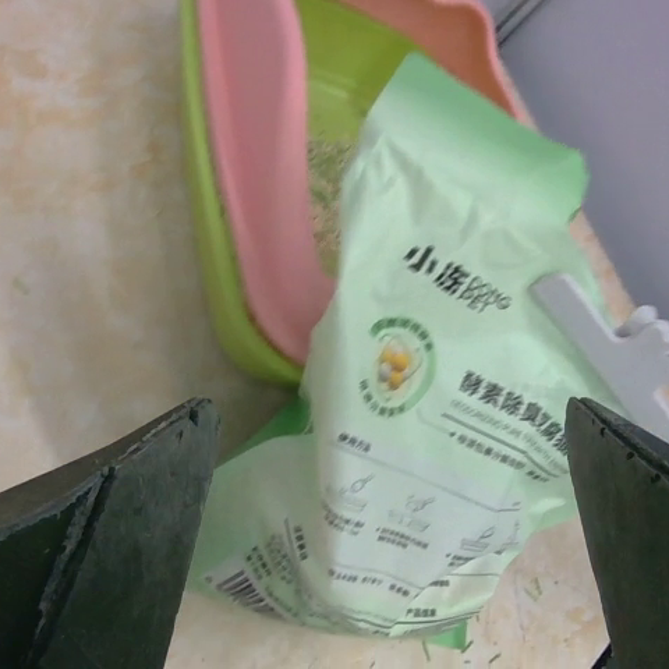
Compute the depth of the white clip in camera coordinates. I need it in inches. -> 12.7 in
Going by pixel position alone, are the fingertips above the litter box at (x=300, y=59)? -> No
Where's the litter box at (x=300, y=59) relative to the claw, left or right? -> Left
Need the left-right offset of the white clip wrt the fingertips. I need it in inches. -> 5.2 in to the right
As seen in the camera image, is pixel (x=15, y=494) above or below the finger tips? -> Below
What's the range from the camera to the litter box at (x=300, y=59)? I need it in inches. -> 14.6 in
